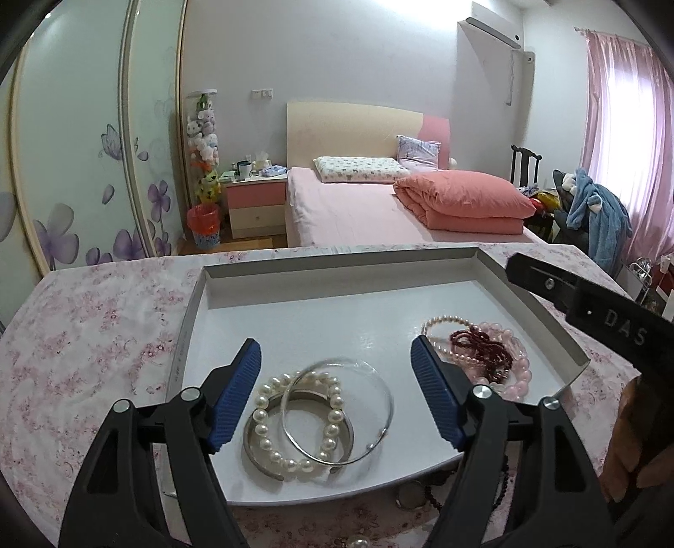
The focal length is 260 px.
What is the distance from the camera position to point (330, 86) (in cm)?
171.6

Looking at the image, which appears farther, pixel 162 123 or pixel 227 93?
pixel 227 93

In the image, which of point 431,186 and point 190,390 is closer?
point 190,390

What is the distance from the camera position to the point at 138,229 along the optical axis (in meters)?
1.16

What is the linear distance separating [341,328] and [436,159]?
7.531 ft

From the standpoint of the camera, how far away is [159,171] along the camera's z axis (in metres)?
1.35

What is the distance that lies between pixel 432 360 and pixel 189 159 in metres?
2.19

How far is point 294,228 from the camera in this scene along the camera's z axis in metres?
1.33

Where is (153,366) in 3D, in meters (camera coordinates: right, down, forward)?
(-0.155, 0.078, 0.170)

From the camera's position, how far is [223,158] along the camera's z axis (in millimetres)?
1851

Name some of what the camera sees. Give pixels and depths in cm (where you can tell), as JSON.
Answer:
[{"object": "loose pearl", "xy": [358, 541]}, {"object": "pearl bracelet", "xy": [270, 426]}, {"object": "tray", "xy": [192, 321], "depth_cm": 18.8}, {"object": "flowered worktop", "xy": [97, 321]}, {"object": "silver bangle", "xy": [381, 405]}]

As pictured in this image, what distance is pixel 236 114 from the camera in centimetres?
168.4

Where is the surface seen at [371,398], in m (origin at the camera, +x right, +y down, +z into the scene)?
(0.025, 0.089, 0.169)

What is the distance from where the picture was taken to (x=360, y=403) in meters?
0.17

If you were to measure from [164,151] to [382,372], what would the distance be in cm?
196.7

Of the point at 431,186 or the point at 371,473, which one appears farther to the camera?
the point at 431,186

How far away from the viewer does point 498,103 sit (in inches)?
77.74

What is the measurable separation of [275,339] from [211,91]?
2062 mm
